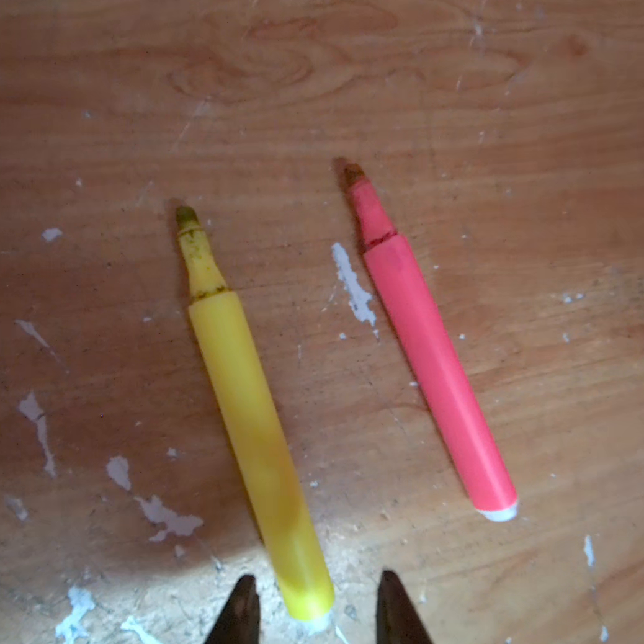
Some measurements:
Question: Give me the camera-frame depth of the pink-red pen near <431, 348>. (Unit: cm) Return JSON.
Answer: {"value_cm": 13.7}

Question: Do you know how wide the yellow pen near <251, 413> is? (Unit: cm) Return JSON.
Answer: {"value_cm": 1.6}

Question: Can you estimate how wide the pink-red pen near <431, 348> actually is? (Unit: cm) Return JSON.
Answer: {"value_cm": 1.5}

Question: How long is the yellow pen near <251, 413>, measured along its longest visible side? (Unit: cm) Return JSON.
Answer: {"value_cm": 12.1}

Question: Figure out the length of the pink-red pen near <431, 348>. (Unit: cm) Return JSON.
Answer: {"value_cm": 12.4}

